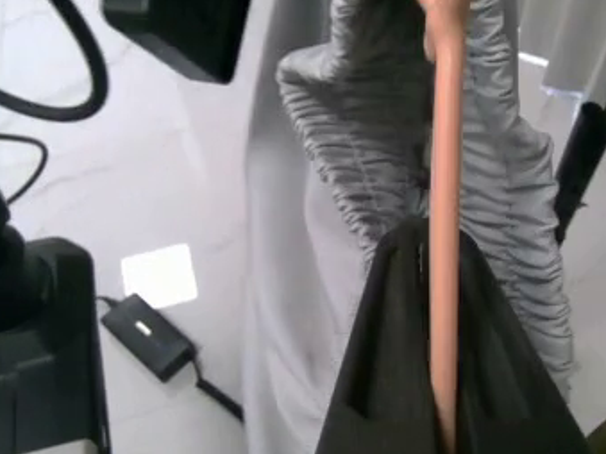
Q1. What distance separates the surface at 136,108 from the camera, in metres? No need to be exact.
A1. 1.73 metres

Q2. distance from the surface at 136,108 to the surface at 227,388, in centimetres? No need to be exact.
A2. 90 centimetres

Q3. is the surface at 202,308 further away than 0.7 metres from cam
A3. yes

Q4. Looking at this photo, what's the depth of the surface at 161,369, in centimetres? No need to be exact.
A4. 122 centimetres

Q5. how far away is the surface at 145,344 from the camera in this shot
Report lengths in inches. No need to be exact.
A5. 49 inches

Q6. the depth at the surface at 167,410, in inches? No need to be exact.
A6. 47 inches

